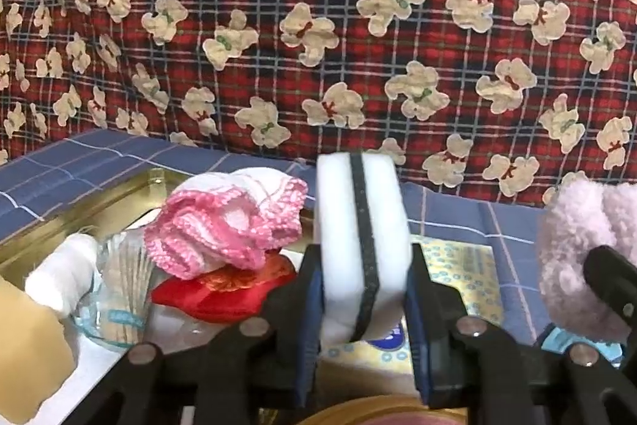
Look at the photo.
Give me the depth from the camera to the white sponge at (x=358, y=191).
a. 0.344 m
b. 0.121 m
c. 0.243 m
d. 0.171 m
b

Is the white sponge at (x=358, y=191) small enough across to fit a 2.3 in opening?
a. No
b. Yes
b

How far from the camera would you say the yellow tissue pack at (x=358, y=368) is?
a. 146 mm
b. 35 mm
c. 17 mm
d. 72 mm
a

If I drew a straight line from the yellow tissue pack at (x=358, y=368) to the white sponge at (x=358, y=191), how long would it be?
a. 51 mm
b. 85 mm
b

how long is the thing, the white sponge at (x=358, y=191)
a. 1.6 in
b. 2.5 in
b

